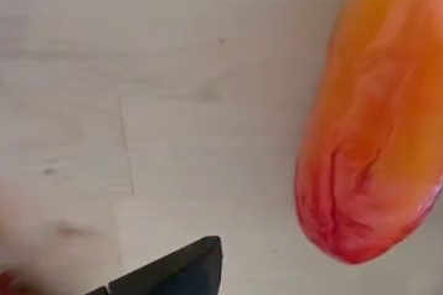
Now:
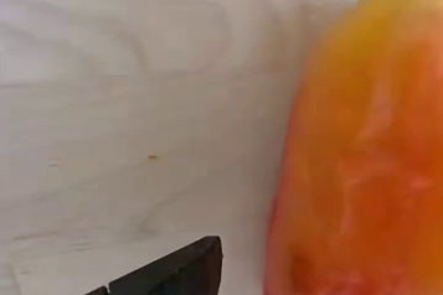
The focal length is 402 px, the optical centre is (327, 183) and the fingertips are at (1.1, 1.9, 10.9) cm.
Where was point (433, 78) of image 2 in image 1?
[427, 16]
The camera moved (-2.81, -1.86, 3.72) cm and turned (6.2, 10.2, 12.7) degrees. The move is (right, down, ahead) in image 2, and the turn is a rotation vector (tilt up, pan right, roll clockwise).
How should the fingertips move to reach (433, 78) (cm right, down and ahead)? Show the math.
In image 1: (427, 16)
Lens distortion: small
Corrected for the turn = (427, 16) rotated by (-6.2, -10.2, -12.7) degrees = (320, 58)
Shift in x = 320 - 433 = -113 px
Pixels from centre = 320 - 327 = -7 px
Depth = (focal length * move right - pixels from centre * move ahead) / shift = (402 * (-2.81) - (-7) * 3.72) / (-113) = (-1129.62 - (-26.04)) / (-113) = -1103.58 / (-113) = 9.8 cm
Right of the camera = (x - centre x) * depth / focal length = (433 - 327) * 9.8 / 402 = 2.6 cm
Down from the camera = (y - centre y) * depth / focal length = (78 - 183) * 9.8 / 402 = -2.6 cm
Offset = (right, down, depth) - fingertips = (2.6, -2.6, 9.8) - (1.1, 1.9, 10.9) = (1.5, -4.5, -1.1) cm
Is that point where the fingertips would close? no
